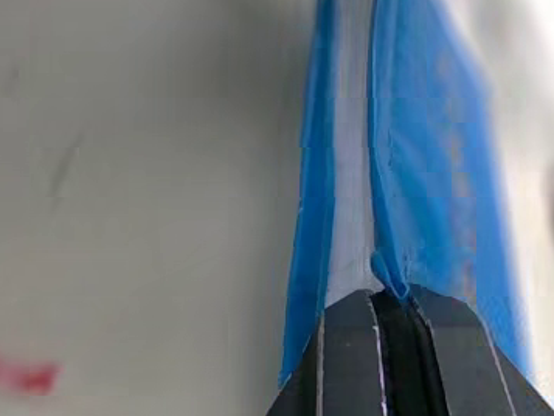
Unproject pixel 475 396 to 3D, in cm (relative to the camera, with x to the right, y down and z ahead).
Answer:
(2.1, 2.0, 6.1)

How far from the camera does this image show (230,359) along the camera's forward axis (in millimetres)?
123

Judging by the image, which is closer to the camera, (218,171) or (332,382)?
(332,382)

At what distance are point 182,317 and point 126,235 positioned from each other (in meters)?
0.02

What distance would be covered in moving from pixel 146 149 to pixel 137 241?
24 mm

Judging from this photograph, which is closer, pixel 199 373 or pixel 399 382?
pixel 399 382

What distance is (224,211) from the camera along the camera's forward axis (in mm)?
141

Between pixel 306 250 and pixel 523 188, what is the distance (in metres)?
0.15

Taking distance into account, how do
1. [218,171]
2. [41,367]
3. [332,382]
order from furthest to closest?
[218,171] → [41,367] → [332,382]

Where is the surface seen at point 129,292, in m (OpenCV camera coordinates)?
(-0.029, 0.017, 0.120)

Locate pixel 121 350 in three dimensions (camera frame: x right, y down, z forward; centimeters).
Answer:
(-2.9, 2.6, 11.3)

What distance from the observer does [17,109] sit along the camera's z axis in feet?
0.42

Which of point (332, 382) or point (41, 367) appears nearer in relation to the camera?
point (332, 382)

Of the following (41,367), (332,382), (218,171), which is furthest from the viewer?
(218,171)

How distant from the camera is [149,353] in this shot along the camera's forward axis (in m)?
0.12

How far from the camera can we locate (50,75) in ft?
0.45

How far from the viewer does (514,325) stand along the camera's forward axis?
18.4 cm

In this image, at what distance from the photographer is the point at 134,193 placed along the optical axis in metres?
0.13

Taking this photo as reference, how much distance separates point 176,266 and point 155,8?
7.7 cm

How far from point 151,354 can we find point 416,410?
0.216 feet

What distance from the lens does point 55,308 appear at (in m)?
0.11

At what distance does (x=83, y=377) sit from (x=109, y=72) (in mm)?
73

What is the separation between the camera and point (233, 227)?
0.14 meters
